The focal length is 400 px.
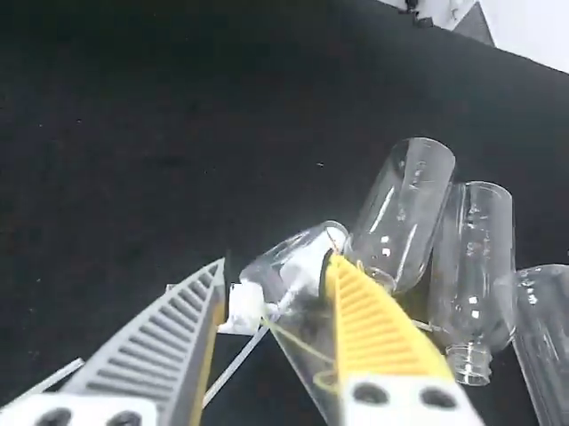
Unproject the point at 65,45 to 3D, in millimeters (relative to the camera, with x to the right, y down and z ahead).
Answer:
(-128, -100, 250)

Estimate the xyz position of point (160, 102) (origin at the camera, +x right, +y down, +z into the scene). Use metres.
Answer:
(-0.070, -0.064, 0.249)

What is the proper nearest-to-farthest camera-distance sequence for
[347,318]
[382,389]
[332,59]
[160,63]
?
[382,389] → [347,318] → [160,63] → [332,59]

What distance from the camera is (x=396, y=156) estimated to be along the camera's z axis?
0.854 feet

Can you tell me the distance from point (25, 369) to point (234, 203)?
12.2 centimetres

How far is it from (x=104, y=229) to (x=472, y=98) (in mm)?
311

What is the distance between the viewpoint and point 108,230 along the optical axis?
0.657ft

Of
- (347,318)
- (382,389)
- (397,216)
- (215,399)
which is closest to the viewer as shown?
(382,389)

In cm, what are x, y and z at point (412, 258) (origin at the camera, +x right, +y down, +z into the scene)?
(6.9, 2.6, 20.2)

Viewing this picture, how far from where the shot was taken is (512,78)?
1.258ft

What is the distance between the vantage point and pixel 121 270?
19.2cm

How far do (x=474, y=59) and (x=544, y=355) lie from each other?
28.3cm

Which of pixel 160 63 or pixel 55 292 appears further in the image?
pixel 160 63

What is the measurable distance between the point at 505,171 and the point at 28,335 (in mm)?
324

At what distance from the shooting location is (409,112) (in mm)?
314

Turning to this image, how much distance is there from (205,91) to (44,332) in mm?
167

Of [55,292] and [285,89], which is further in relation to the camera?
[285,89]

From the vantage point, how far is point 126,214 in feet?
0.679

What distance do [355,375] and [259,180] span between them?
0.555 feet

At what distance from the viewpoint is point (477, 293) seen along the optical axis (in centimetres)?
19.6

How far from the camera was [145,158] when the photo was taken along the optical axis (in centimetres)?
22.6

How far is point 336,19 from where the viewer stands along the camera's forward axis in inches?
13.78

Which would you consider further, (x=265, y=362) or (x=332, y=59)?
(x=332, y=59)
